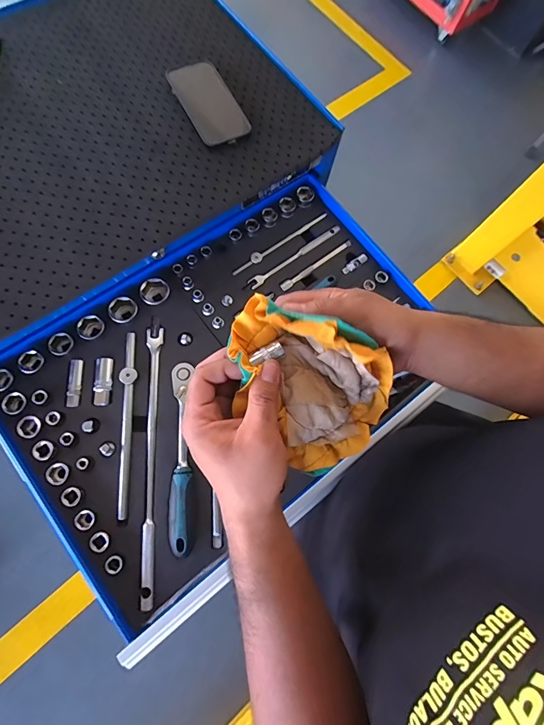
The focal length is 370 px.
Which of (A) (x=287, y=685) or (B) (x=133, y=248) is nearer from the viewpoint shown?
(A) (x=287, y=685)

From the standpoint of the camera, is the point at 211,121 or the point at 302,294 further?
the point at 211,121

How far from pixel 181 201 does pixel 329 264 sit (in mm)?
241

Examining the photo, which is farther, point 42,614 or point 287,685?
point 42,614

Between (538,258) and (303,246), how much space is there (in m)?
1.443

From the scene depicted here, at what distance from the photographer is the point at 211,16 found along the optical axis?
0.622 meters

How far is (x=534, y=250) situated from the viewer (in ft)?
5.051

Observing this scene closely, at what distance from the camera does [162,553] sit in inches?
18.34

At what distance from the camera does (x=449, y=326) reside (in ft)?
1.067

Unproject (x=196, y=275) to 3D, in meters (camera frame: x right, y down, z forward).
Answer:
(-0.114, -0.131, 0.565)

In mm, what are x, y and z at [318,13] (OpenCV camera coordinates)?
(271, -2025, 2164)

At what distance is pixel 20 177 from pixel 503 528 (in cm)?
65.7

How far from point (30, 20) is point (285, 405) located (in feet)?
2.438

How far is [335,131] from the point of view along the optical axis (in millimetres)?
563

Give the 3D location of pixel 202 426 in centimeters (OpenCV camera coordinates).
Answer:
(-5.2, 4.8, 28.0)

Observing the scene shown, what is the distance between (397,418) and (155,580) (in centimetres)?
36.0

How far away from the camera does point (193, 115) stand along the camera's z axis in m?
0.551

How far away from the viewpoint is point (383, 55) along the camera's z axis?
77.42 inches

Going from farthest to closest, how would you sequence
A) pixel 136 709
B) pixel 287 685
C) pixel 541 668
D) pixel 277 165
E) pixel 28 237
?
pixel 136 709, pixel 277 165, pixel 28 237, pixel 287 685, pixel 541 668

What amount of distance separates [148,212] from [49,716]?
1.582 meters

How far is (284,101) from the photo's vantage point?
57.7cm

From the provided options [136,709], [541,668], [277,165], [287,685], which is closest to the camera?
[541,668]

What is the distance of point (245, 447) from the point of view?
10.72 inches
